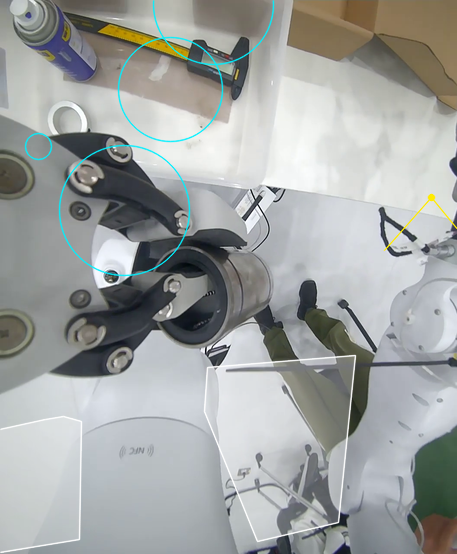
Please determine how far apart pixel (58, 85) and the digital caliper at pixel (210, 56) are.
19.4 cm.
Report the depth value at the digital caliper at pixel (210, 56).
23.9 cm.
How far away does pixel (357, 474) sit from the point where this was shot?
28.2 cm.
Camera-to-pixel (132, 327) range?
7.5 cm.
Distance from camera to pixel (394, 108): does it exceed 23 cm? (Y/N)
Y.
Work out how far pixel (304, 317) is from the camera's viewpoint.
126.9 cm.
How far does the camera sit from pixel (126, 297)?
8.4 cm.
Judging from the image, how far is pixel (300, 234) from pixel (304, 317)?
51.1 cm.
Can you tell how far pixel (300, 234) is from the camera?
116.3 cm.
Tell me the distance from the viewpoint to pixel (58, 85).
23.6 cm.
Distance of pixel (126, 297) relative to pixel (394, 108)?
46.9 cm.
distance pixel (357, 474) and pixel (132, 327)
43.1 cm.
